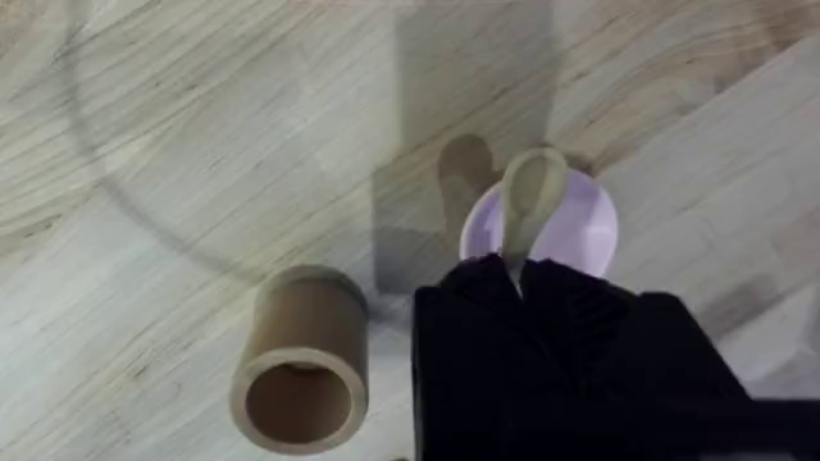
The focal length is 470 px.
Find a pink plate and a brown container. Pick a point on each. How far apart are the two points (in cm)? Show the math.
Pink plate: pixel (577, 241), depth ≈ 23.7 cm
Brown container: pixel (300, 379), depth ≈ 23.9 cm
Difference in the image plane ≈ 15.8 cm
Depth difference = 23.9 - 23.7 = 0.2 cm
Total distance = √(difference in the image plane² + depth difference²) = √(15.8² + 0.2²) = 15.8 cm
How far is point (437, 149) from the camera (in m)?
0.22
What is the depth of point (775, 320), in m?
0.28
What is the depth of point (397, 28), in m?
0.20
